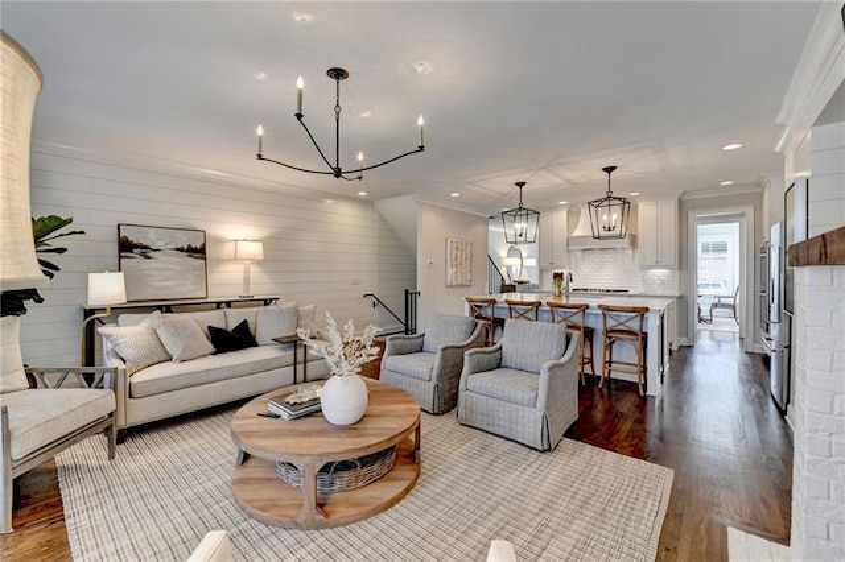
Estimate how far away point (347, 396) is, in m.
2.219
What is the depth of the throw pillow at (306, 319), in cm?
454.3
